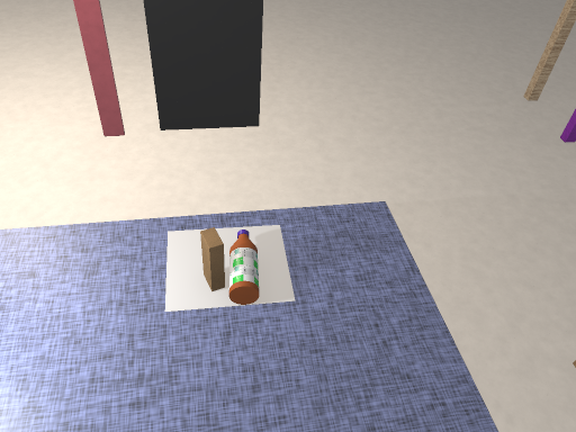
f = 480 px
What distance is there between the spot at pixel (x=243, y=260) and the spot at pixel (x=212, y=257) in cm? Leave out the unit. 9.3
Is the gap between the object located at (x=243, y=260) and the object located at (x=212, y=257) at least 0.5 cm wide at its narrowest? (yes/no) Yes
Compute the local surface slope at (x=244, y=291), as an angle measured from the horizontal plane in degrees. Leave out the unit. 88
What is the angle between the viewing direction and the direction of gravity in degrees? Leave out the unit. 47
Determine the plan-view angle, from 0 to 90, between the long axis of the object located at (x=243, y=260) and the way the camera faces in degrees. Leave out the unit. 8
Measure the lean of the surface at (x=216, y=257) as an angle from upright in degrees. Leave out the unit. 0
